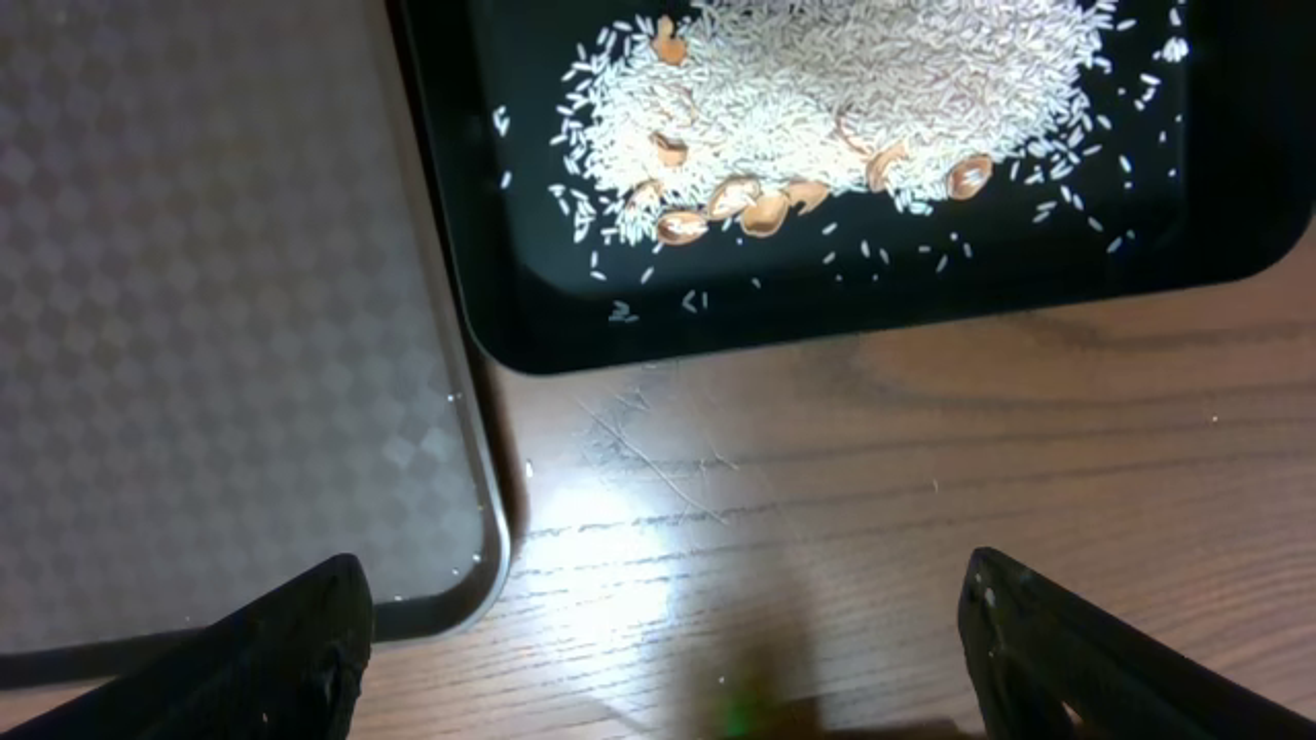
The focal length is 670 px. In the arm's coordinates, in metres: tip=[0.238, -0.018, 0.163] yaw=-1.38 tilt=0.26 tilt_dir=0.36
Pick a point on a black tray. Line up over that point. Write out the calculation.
Black tray: pixel (1218, 218)
Going straight down, the gripper lands at: (674, 379)
Gap right in the image ≈ 0.198 m
Gap up in the image ≈ 0.064 m
Image right, in the arm's axes = (cos(yaw), sin(yaw)) = (cos(-1.38), sin(-1.38)) = (0.190, -0.982)
Image up, in the arm's axes = (-sin(yaw), cos(yaw)) = (0.982, 0.190)
Move = gap right × image right + gap up × image up = 0.198 × (0.190, -0.982) + 0.064 × (0.982, 0.190) = (0.100, -0.182) m
New position = tip + move = (0.238, -0.018) + (0.100, -0.182) = (0.338, -0.200) m
Distance to move = √(0.100² + (-0.182)²) = 0.208 m
Lined up before the move (within 0.02 m)? 0.208 ≥ 0.02, so no
